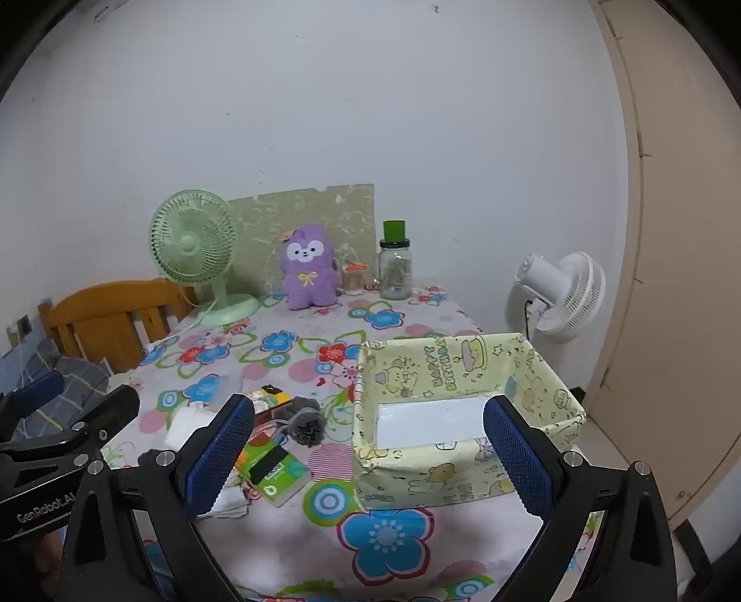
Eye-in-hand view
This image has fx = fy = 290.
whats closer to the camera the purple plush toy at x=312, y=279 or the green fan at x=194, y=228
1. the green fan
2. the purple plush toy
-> 1.
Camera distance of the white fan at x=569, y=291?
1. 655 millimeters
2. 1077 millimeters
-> 1.
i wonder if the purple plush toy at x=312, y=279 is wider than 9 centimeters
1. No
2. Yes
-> 2.
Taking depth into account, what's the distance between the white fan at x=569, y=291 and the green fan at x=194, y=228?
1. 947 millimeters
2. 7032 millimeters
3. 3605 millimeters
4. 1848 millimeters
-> 1.
